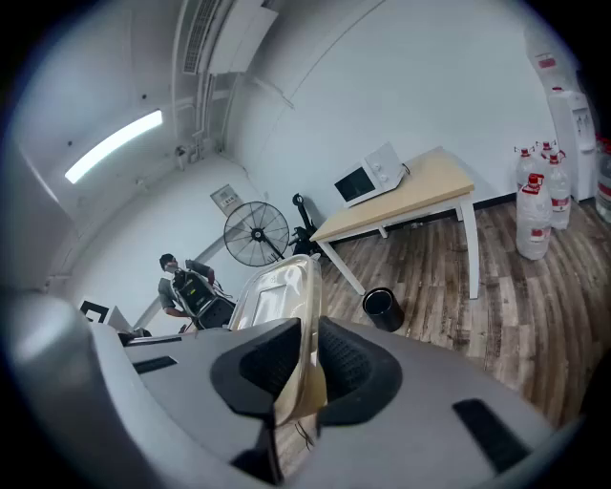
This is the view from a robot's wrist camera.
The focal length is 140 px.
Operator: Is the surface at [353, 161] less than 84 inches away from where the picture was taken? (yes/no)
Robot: Yes
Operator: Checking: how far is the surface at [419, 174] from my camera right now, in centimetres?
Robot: About 72.2 centimetres
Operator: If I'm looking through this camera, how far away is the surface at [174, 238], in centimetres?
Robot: About 200.9 centimetres
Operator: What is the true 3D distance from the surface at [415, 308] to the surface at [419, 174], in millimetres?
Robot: About 931 millimetres
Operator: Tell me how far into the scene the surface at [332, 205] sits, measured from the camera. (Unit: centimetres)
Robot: About 224.0 centimetres
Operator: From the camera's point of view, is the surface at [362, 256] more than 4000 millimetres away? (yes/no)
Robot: No
